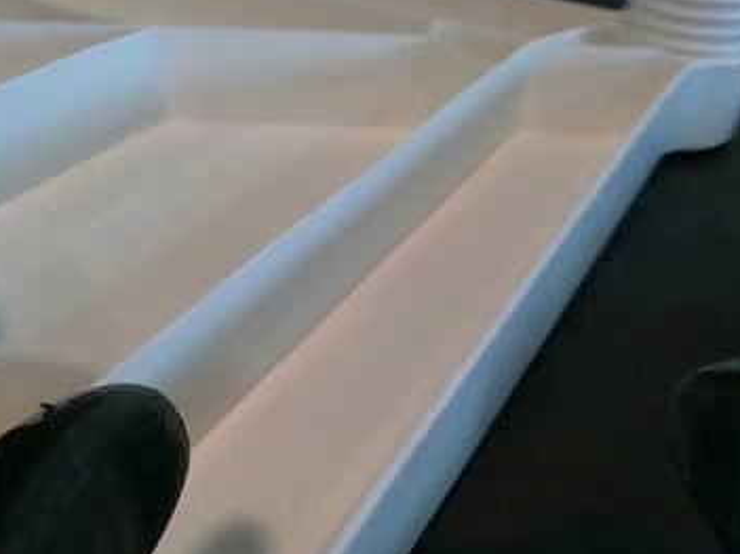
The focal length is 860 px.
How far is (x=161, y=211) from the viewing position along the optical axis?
0.789 ft

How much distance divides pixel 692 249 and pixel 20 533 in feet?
0.743

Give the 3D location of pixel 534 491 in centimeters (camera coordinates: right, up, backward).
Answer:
(3.2, -4.2, -16.5)

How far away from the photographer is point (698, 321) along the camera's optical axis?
0.727 ft

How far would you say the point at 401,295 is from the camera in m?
0.205

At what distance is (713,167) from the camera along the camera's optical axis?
11.96 inches

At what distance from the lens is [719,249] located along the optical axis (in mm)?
255

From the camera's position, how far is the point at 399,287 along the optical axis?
0.682 feet

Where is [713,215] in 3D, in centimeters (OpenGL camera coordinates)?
(10.9, 1.9, -27.4)

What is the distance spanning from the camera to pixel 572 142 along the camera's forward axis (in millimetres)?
283

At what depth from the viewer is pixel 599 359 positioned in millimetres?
205

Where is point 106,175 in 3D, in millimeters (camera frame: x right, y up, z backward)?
(-79, 30, -258)

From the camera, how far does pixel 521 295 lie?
0.577 feet
